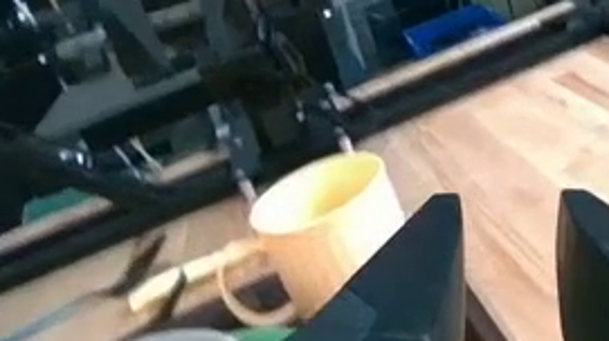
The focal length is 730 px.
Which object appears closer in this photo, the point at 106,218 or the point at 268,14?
the point at 268,14

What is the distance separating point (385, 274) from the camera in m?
0.078

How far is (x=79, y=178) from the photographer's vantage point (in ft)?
2.472

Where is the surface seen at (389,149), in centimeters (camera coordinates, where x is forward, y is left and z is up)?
(72.1, -8.6, 2.2)

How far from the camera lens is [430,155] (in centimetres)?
66.5

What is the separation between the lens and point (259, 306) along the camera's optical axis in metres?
0.504

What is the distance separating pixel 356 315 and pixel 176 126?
40.71 inches

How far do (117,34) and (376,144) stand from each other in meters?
0.302

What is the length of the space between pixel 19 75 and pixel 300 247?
346.1cm

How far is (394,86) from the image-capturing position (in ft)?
2.816

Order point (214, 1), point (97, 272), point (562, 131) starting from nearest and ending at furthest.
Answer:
point (214, 1), point (562, 131), point (97, 272)

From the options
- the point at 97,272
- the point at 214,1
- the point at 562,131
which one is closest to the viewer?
the point at 214,1

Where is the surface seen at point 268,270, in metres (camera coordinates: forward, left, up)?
(0.588, 0.024, -0.076)

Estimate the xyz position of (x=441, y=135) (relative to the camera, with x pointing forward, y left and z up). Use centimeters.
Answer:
(69.6, -13.3, 3.4)

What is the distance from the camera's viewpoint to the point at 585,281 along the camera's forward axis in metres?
0.082

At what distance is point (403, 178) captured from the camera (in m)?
0.649

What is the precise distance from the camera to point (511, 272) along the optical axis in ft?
1.493

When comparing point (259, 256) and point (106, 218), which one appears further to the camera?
point (106, 218)

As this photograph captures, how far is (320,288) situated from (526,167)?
226 millimetres

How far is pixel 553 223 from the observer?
482mm

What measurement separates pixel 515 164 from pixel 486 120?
0.371 ft

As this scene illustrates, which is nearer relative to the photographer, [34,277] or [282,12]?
[282,12]

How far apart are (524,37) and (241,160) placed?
36.1 centimetres
